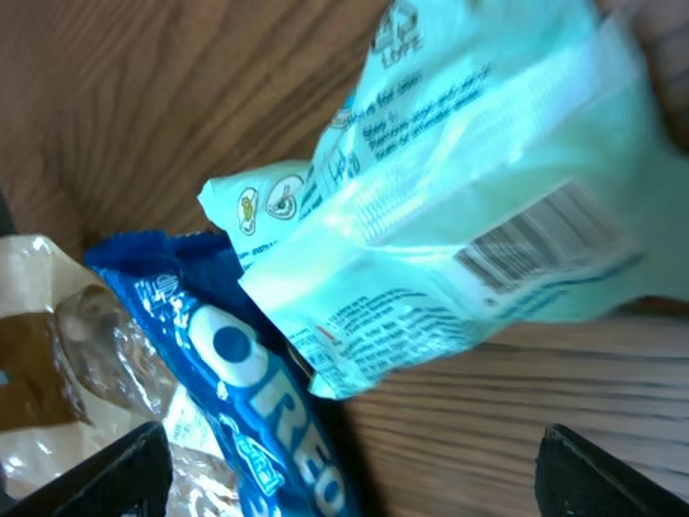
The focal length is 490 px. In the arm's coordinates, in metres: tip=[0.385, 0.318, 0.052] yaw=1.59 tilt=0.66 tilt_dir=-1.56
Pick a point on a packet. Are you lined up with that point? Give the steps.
Packet: at (476, 197)
Spot straight below the gripper: (480, 327)
Offset right in the image ≈ 0.011 m
Offset up in the image ≈ 0.048 m
Image right, in the arm's axes = (cos(yaw), sin(yaw)) = (cos(1.59), sin(1.59)) = (-0.019, 1.000)
Image up, in the arm's axes = (-sin(yaw), cos(yaw)) = (-1.000, -0.019)
Move = offset right × image right + offset up × image up = 0.011 × (-0.019, 1.000) + 0.048 × (-1.000, -0.019) = (-0.048, 0.010) m
Target = tip + move = (0.385, 0.318) + (-0.048, 0.010) = (0.337, 0.328) m
Distance to move = √((-0.048)² + 0.010²) = 0.049 m
Lined up (within 0.02 m)? 0.049 ≥ 0.02, so no
